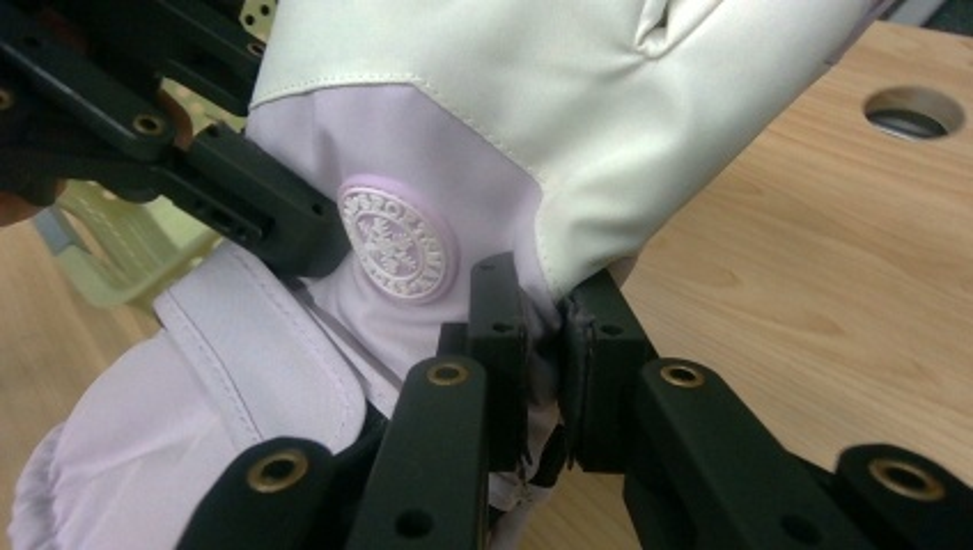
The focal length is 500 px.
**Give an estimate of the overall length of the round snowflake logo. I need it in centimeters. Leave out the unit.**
2.9

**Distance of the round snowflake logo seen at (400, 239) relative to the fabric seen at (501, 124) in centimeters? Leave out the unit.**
2.9

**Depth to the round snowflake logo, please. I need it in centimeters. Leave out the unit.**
9.8

